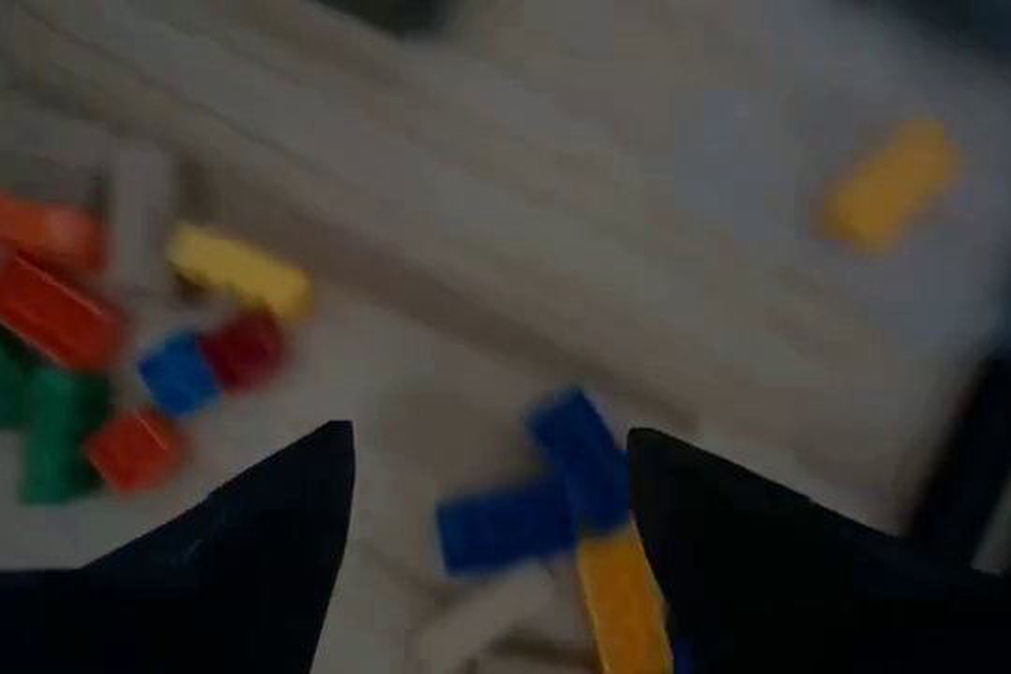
Q: If a cursor that belongs on the yellow brick at pixel (903, 178) sat on the orange brick at pixel (45, 231) instead, which way would it be off, left or right?
[A] right
[B] left
A: B
Q: Looking from the camera, where would a wedge on the yellow brick at pixel (903, 178) stop it from drifting sideways into the orange brick at pixel (45, 231), left or right?
[A] right
[B] left
A: B
Q: Which is nearer to bumping into the bottom border of the picture: the yellow brick at pixel (903, 178) or the blue brick at pixel (178, 375)?
[A] the blue brick
[B] the yellow brick
A: A
